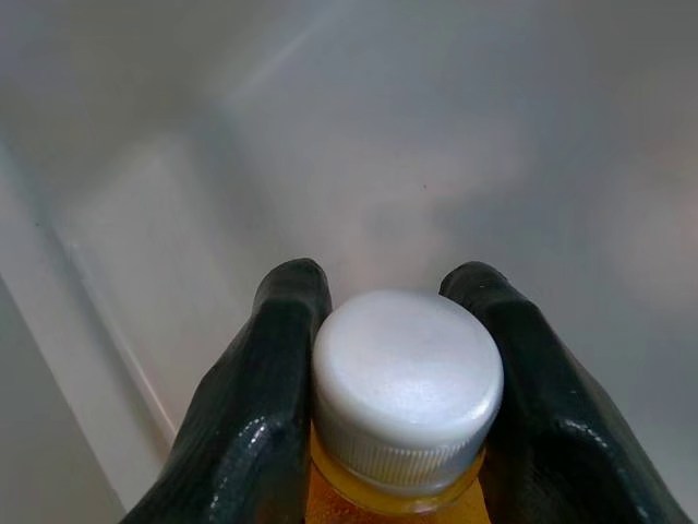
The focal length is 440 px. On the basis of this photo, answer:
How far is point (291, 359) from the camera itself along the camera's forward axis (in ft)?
0.209

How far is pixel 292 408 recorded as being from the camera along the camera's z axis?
58 millimetres

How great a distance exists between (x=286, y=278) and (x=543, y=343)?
0.044 metres

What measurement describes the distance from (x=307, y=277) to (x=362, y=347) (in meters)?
0.022

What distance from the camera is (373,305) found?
0.070m

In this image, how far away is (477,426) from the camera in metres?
0.058

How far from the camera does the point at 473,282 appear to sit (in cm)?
8.3

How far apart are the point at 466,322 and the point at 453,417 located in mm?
16

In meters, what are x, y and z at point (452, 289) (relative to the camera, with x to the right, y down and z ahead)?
(0.021, 0.006, 0.089)

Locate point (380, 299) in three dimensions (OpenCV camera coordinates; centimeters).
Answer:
(0.5, 0.7, 7.1)

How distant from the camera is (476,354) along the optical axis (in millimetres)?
65

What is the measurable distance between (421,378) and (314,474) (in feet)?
0.074

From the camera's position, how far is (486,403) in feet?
0.196

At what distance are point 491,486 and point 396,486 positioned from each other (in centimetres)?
1.6

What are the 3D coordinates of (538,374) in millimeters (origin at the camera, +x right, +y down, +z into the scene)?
(26, 16, 60)

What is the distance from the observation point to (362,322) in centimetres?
6.8

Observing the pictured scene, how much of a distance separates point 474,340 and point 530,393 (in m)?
0.011

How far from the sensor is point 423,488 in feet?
0.203
